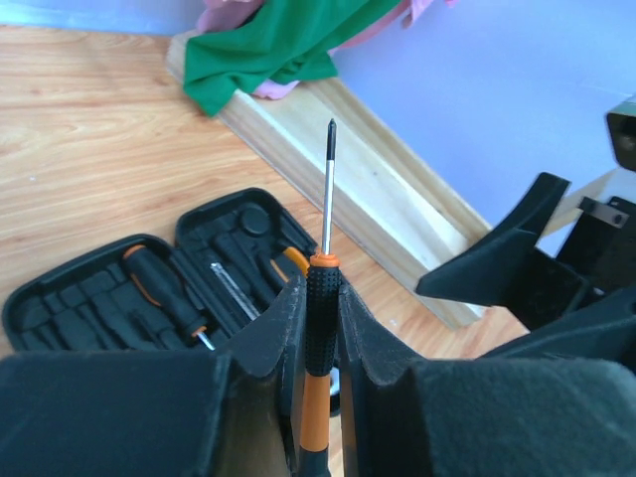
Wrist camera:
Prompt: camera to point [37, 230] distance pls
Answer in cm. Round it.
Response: about 34cm

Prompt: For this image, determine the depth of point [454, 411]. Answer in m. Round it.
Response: about 0.03m

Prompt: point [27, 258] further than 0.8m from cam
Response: no

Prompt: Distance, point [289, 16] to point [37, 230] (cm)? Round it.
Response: about 34cm

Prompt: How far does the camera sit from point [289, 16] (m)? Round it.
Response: about 0.44m

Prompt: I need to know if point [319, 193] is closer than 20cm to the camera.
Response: no

